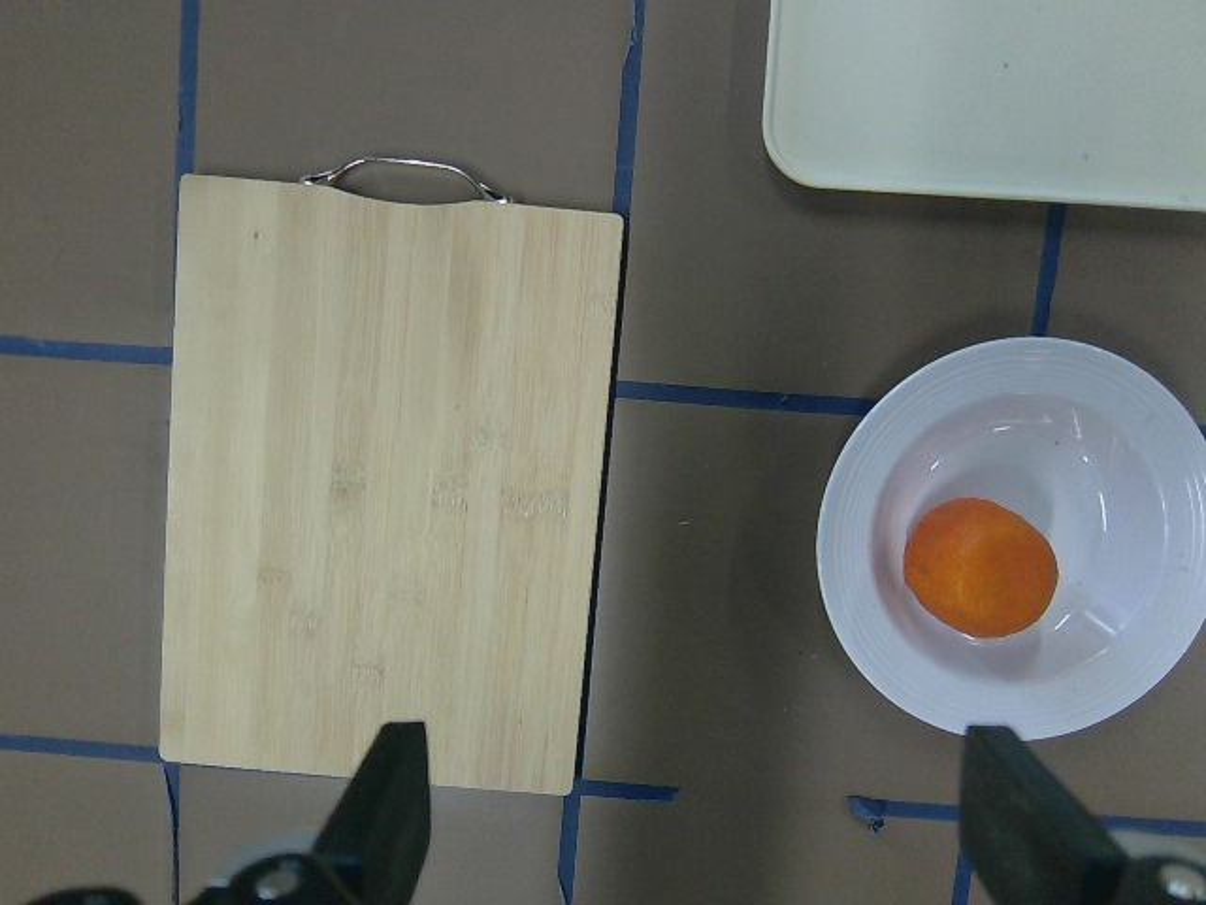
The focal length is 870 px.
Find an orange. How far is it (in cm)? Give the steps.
Location: (982, 570)
Edges: (946, 623), (1012, 513)
Span in the image = sqrt((1012 - 946)**2 + (623 - 513)**2) = 128 px
Actual span ~ 6.8 cm
Distance = focal length * actual span / span in the image = 870 * 6.8 / 128 = 46.2 cm
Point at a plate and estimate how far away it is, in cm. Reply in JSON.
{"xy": [1052, 428], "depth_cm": 48.6}
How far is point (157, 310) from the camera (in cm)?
49.3
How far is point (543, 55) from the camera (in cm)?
47.7
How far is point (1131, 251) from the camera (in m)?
0.489
